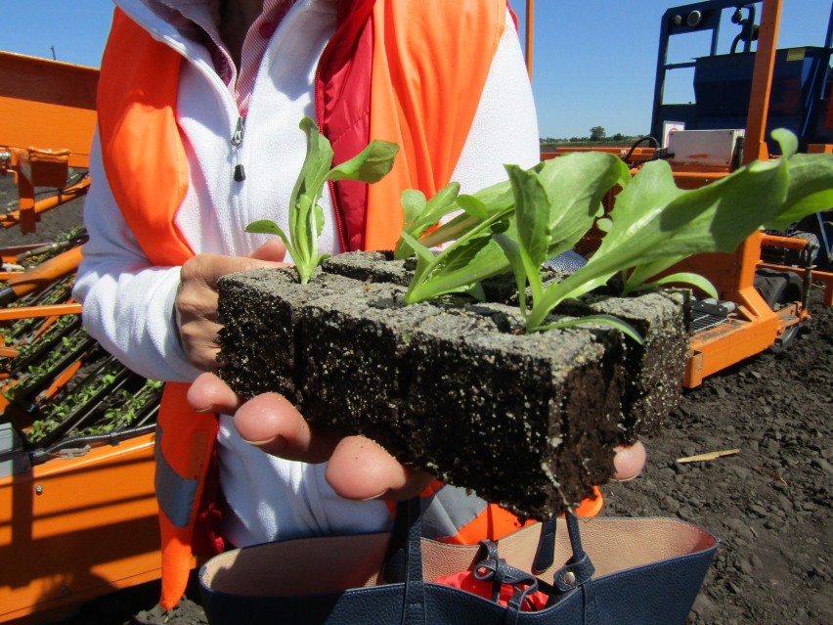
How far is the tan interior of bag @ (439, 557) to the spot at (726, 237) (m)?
0.328 m.
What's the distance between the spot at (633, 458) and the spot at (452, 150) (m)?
0.251 m.
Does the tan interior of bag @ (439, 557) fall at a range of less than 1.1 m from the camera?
Yep.
